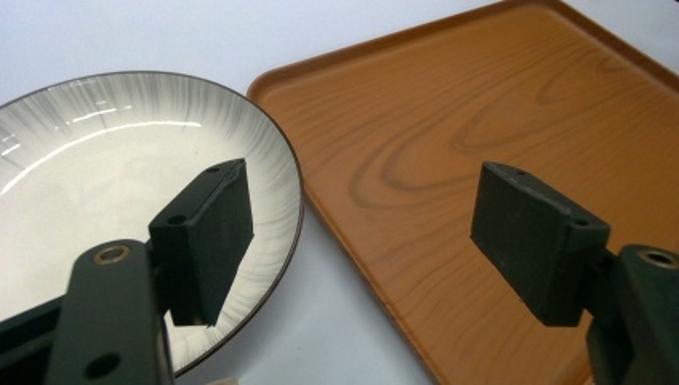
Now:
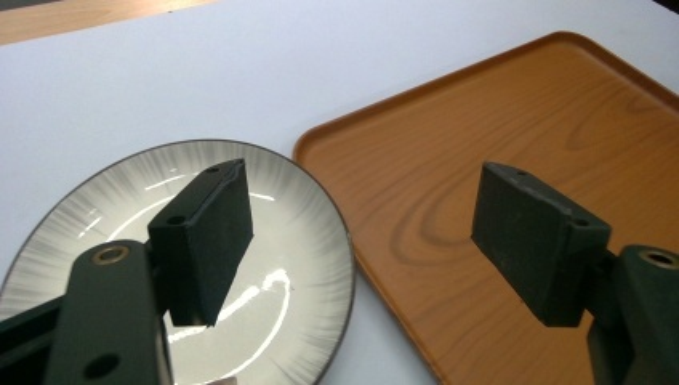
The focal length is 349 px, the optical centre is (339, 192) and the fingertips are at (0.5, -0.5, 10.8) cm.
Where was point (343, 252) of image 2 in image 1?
[291, 189]
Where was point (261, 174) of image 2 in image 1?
[210, 110]
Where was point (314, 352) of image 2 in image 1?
[252, 287]
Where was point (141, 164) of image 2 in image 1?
[71, 94]
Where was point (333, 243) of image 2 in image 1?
[282, 181]
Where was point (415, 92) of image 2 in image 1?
[381, 42]
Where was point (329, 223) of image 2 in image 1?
[278, 161]
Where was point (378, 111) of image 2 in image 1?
[342, 59]
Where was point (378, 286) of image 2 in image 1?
[333, 227]
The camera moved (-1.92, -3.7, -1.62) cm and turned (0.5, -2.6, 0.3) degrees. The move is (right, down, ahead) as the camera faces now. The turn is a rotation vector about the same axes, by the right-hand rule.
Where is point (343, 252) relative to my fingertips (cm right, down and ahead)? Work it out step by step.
Match in image 1: (291, 189)
Lens distortion: small
With the camera's turn undone = (291, 189) rotated by (-0.5, 2.6, -0.3) degrees = (307, 192)
Disparity in y = 192 - 252 = -60 px
Pixels from centre = 192 - 192 = 0 px
Depth = (focal length * move down - pixels from centre * move ahead) / disparity = (349 * (-3.7) - 0 * (-1.62)) / (-60) = (-1291.3 - 0) / (-60) = -1291.3 / (-60) = 21.5 cm
Right of the camera = (x - centre x) * depth / focal length = (343 - 339) * 21.5 / 349 = 0.2 cm
Down from the camera = (y - centre y) * depth / focal length = (252 - 192) * 21.5 / 349 = 3.7 cm
Offset = (right, down, depth) - fingertips = (0.2, 3.7, 21.5) - (0.5, -0.5, 10.8) = (-0.3, 4.2, 10.7) cm
If I closed now, would that point be between the fingertips? no
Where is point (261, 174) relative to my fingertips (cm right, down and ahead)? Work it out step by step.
Match in image 1: (210, 110)
Lens distortion: small
With the camera's turn undone = (210, 110) rotated by (-0.5, 2.6, -0.3) degrees = (228, 115)
Disparity in y = 115 - 174 = -59 px
Pixels from centre = 115 - 192 = -77 px
Depth = (focal length * move down - pixels from centre * move ahead) / disparity = (349 * (-3.7) - (-77) * (-1.62)) / (-59) = (-1291.3 - 124.74) / (-59) = -1416.04 / (-59) = 24.0 cm
Right of the camera = (x - centre x) * depth / focal length = (261 - 339) * 24.0 / 349 = -5.4 cm
Down from the camera = (y - centre y) * depth / focal length = (174 - 192) * 24.0 / 349 = -1.2 cm
Offset = (right, down, depth) - fingertips = (-5.4, -1.2, 24.0) - (0.5, -0.5, 10.8) = (-5.9, -0.7, 13.2) cm
If I closed now, would that point be between the fingertips? no
